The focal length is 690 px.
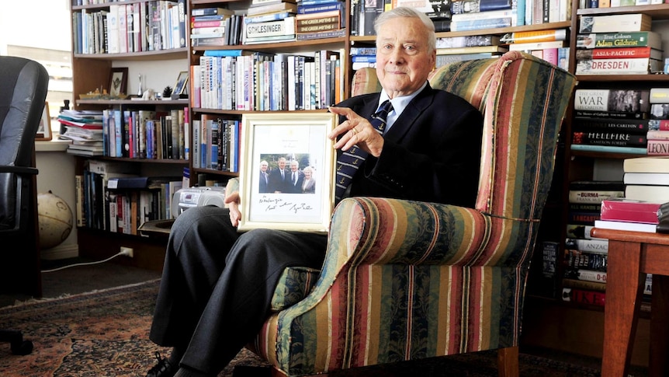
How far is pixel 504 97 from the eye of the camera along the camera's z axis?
1702 millimetres

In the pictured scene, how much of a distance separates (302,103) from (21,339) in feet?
4.78

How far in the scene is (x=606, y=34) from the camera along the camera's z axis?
7.33 feet

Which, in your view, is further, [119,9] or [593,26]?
[119,9]

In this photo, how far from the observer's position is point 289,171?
1.72 m

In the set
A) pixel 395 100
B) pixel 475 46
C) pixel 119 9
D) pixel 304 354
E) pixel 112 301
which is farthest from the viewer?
pixel 119 9

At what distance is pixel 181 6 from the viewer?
341cm

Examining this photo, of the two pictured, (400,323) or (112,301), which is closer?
(400,323)

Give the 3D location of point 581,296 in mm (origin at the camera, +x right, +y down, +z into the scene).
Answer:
(849, 370, 2367)

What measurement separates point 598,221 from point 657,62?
0.95 metres

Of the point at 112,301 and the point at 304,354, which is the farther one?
the point at 112,301

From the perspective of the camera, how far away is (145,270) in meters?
3.68

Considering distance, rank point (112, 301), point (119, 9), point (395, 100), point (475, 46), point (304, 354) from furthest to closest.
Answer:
1. point (119, 9)
2. point (112, 301)
3. point (475, 46)
4. point (395, 100)
5. point (304, 354)

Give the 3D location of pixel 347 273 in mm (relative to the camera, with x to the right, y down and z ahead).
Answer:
(28, 185, 1512)

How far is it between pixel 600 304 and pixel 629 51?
2.75 feet

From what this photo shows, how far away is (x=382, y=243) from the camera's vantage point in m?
1.50

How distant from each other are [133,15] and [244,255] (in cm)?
243

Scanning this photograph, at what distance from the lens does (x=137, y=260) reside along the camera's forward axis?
3746 millimetres

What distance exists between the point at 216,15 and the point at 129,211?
3.87ft

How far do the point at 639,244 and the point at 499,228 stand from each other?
12.6 inches

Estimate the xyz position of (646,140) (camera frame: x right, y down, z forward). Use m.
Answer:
(1.00, -0.15, 2.21)

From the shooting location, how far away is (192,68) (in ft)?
11.1

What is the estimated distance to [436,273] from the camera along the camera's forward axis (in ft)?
5.39
